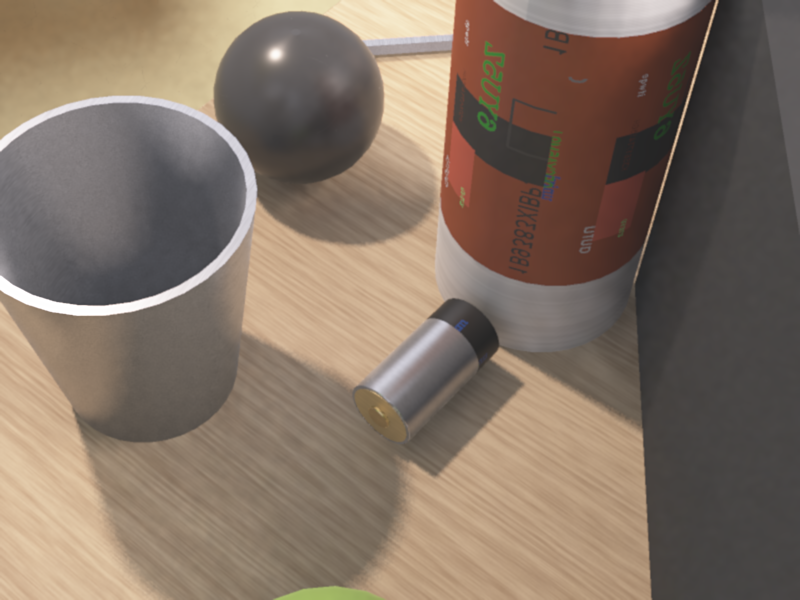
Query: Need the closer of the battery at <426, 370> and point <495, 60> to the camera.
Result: Point <495, 60> is in front.
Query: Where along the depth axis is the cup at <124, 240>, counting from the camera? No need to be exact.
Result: Looks like 431 millimetres.
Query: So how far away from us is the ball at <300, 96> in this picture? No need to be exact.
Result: It's about 446 millimetres away.
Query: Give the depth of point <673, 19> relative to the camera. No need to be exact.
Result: It's roughly 331 millimetres from the lens.
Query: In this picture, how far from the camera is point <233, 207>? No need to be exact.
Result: Maybe 395 millimetres.
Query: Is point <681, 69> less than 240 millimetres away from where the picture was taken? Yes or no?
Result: No
